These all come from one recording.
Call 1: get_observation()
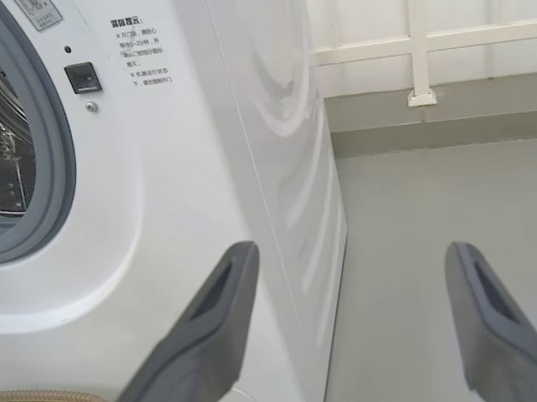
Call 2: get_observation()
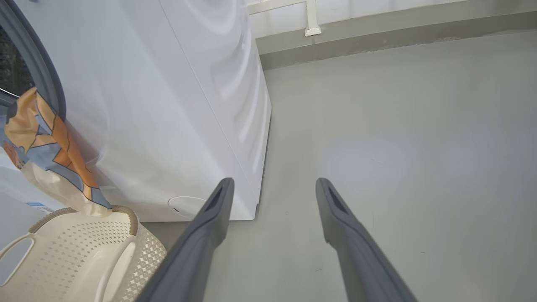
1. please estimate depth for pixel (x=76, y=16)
Maybe 153 millimetres.
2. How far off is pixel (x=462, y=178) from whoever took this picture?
Close to 378 millimetres.
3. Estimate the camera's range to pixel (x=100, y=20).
I'd say 154 millimetres.
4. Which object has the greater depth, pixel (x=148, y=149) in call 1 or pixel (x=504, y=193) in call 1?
pixel (x=504, y=193) in call 1
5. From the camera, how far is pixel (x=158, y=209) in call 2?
It's 417 millimetres away.
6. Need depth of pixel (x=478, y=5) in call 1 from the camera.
It's about 940 millimetres away.
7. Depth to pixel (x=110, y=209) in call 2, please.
359 millimetres, roughly.
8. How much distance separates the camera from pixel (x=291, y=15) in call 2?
Pixel (x=291, y=15) in call 2 sits about 873 millimetres away.
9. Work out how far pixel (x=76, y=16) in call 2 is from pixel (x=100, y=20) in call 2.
I'd say 20 millimetres.
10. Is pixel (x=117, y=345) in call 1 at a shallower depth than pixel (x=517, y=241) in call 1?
yes
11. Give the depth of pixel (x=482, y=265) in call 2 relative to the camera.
Around 285 millimetres.
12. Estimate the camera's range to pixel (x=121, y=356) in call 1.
510 millimetres.
